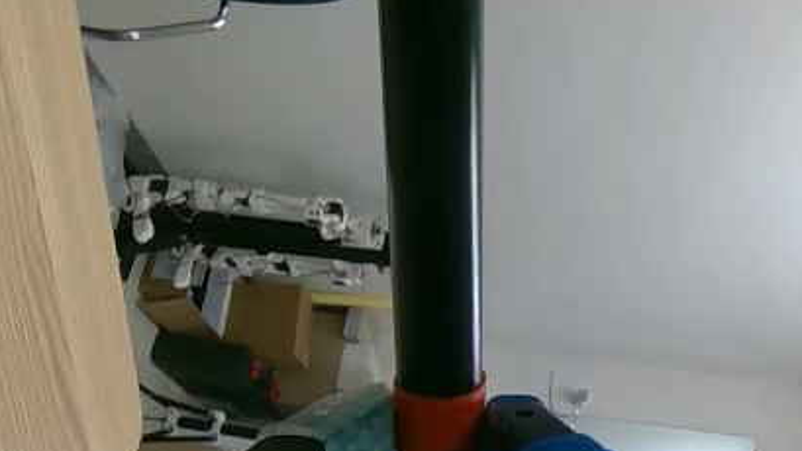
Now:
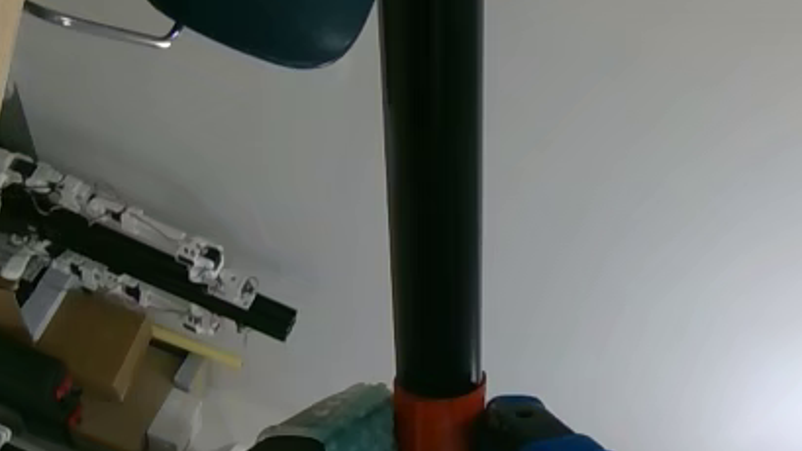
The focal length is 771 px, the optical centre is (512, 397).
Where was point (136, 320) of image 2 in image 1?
[295, 292]
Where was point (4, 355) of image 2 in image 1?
[202, 355]
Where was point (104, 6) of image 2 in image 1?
[171, 13]
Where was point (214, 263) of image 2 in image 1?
[339, 216]
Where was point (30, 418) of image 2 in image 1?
[240, 403]
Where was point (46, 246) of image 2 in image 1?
[200, 249]
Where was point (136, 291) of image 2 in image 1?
[284, 264]
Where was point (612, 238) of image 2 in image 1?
[702, 59]
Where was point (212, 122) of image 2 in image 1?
[295, 85]
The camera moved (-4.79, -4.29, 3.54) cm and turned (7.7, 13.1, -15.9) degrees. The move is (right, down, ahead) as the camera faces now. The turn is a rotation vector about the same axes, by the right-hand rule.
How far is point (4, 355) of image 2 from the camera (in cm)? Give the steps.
In image 1: (202, 355)
Lens distortion: too large to triangulate
Depth by eye ≈ 196.1 cm
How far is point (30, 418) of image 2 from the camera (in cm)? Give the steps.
In image 1: (240, 403)
Lens distortion: small
Corrected for the turn = (240, 403) rotated by (-7.7, -13.1, 15.9) degrees = (16, 402)
Disparity in y = 402 − 418 = -16 px
Pixels from centre = 402 − 397 = 5 px
Depth = (focal length × move down − pixels from centre × move ahead) ÷ disparity = (771 × (-4.29) − 5 × 3.54) ÷ (-16) = (-3307.59 − 17.7) ÷ (-16) = -3325.29 ÷ (-16) = 207.8 cm
